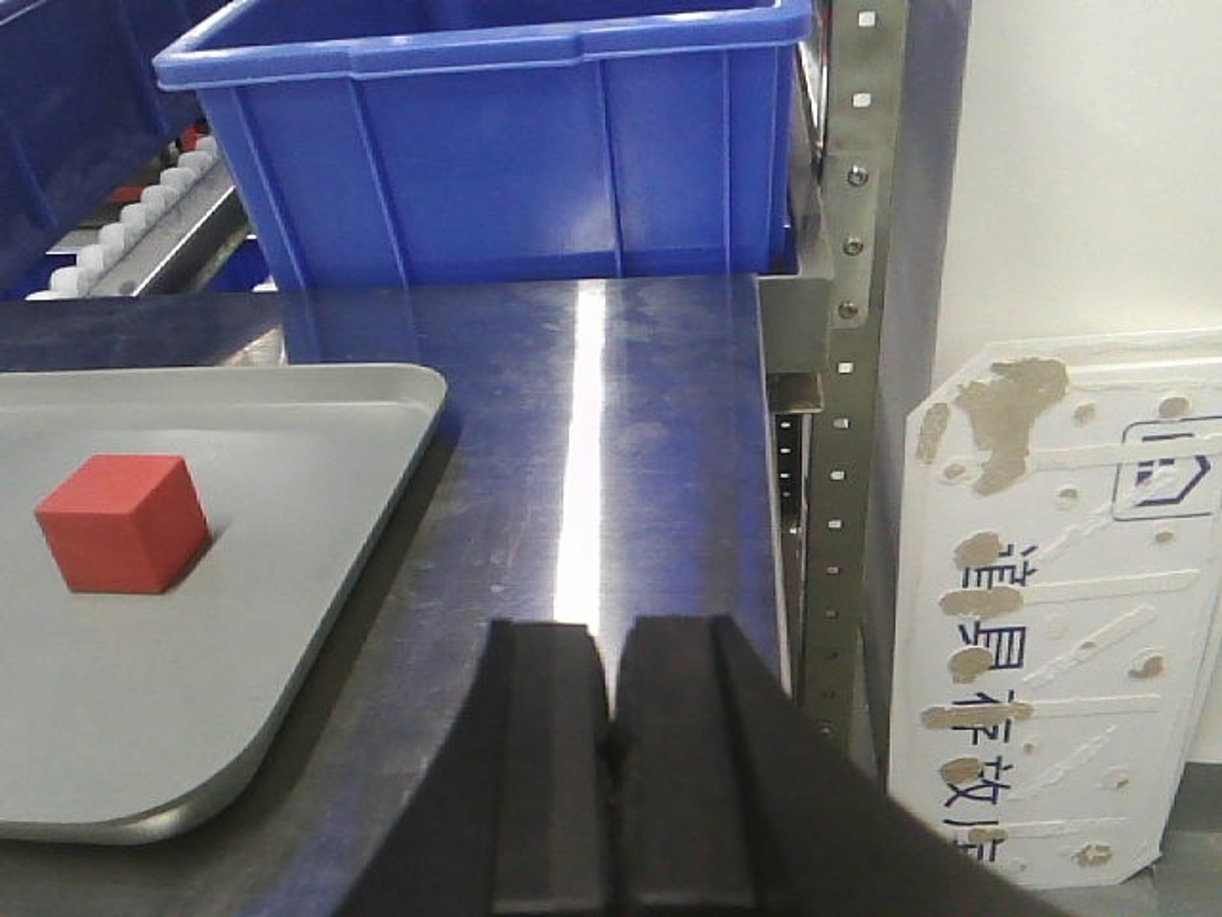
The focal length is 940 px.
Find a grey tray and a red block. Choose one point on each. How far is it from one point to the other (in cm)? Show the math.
Grey tray: at (142, 702), depth: about 29.3 cm
Red block: at (125, 526), depth: about 32.0 cm
Difference across the image: about 5.5 cm
Depth difference = 32.0 - 29.3 = 2.7 cm
Distance = sqrt(difference across the image^2 + depth difference^2) = sqrt(5.5^2 + 2.7^2) = 6.1 cm
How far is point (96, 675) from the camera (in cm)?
30.6
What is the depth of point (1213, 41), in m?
0.67
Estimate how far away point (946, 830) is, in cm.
104.4
